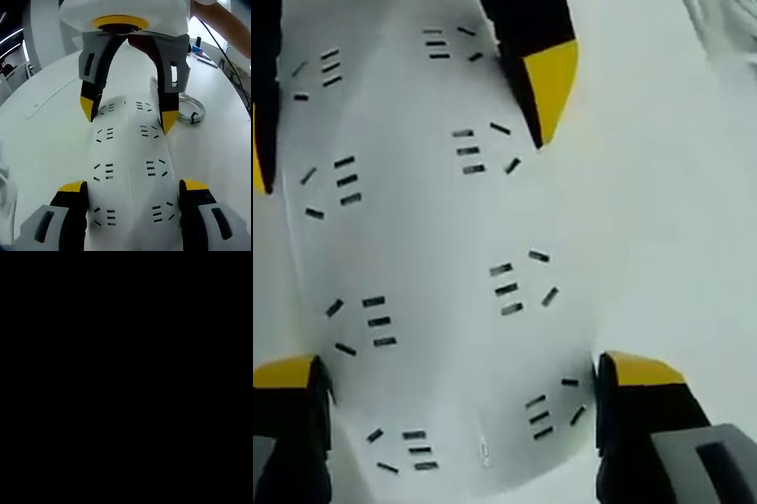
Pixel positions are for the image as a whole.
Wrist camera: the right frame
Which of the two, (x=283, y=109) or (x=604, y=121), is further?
(x=604, y=121)

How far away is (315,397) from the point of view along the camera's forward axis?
7.8 cm

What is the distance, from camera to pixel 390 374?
98mm

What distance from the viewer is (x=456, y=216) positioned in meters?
0.107

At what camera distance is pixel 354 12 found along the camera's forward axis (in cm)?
11.2

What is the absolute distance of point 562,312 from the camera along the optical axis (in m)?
0.114

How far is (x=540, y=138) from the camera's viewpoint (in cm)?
12.3

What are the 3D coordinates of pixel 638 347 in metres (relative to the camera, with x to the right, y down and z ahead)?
(0.063, 0.045, 0.147)

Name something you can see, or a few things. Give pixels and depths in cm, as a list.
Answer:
- strip (431,264): 10.4 cm

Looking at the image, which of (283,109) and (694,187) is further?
(694,187)

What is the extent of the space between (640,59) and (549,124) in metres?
0.096

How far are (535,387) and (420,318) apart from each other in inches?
1.71

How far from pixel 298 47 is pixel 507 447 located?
176 millimetres

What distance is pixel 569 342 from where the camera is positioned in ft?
0.371

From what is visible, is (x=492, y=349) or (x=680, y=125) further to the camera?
(x=680, y=125)

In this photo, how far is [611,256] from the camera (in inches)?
5.80

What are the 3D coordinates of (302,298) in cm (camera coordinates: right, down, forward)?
(-6.8, 1.8, 10.2)

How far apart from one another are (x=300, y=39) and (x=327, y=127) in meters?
0.052
